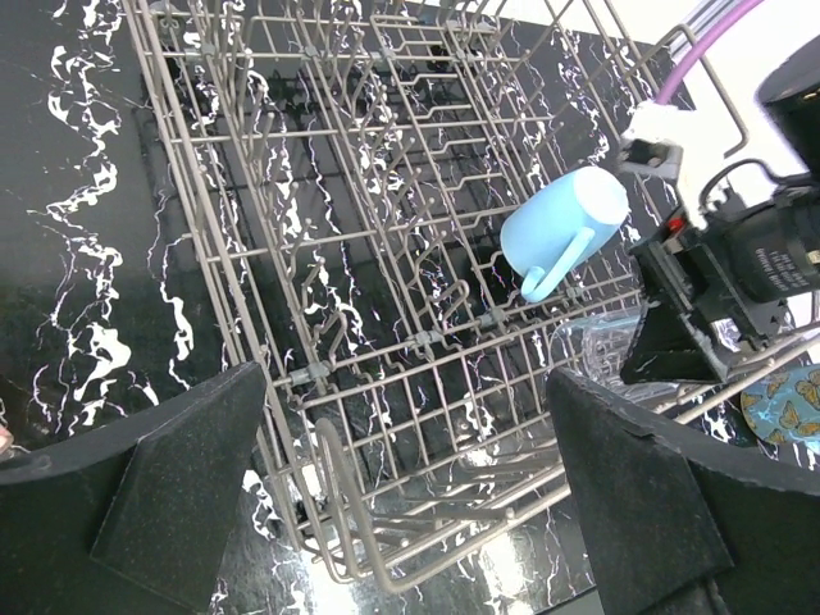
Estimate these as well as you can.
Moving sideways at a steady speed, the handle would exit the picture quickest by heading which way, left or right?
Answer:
right
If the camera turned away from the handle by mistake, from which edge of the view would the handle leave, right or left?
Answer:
right
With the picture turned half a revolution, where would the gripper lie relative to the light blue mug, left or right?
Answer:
right
